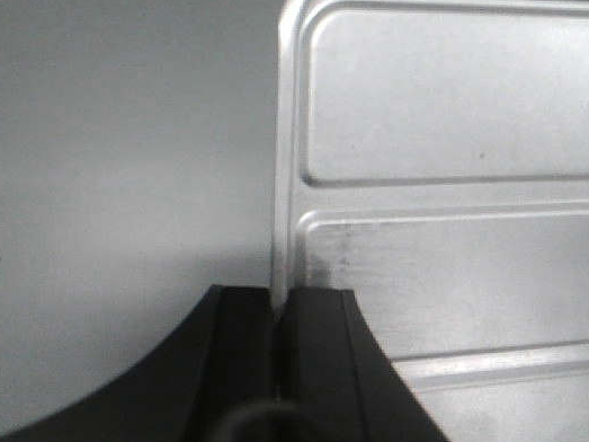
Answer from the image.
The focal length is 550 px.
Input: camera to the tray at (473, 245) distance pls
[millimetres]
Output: The tray at (473, 245) sits about 150 millimeters away.
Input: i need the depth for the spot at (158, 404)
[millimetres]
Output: Maybe 71 millimeters.
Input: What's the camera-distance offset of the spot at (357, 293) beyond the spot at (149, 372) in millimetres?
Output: The gap is 65 millimeters.
